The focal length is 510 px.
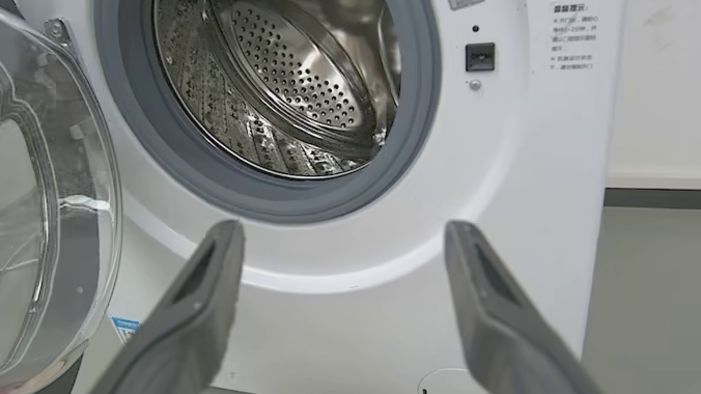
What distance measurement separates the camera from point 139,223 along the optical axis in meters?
0.594

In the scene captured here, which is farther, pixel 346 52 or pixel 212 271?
pixel 346 52

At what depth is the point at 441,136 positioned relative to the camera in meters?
0.456

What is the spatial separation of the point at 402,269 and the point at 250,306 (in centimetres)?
20.2

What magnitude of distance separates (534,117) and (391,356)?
12.64 inches

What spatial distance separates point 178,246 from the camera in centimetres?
59.8

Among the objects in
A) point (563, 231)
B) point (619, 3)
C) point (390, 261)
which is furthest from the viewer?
point (390, 261)

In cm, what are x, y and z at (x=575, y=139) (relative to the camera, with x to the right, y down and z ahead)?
(17.2, -4.4, 40.4)

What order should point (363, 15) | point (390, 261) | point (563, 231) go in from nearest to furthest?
point (563, 231) → point (390, 261) → point (363, 15)

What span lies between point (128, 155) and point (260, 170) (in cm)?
14.9

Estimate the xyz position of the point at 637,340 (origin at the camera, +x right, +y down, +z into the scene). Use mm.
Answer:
(411, 207, 745)

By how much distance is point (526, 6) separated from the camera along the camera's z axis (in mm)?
367

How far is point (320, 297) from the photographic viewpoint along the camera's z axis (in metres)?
0.571

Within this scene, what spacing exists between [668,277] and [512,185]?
0.577m

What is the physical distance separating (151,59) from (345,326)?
0.365 metres

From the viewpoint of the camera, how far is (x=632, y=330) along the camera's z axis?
2.503 feet

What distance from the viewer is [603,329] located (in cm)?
76.4

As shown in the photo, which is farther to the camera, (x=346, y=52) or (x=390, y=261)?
(x=346, y=52)

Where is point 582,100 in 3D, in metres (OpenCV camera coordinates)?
(0.171, -0.072, 0.388)

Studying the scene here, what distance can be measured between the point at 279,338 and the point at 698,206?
0.846 meters

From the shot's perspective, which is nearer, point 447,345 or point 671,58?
point 447,345

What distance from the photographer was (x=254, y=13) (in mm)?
829

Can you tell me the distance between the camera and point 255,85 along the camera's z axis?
875 millimetres
